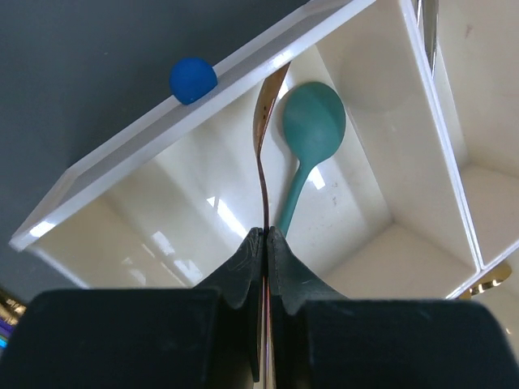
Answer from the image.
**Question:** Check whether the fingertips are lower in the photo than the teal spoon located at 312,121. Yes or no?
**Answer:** Yes.

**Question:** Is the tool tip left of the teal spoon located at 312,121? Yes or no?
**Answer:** Yes.

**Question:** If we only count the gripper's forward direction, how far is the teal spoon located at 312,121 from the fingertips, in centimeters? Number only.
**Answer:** 6.3

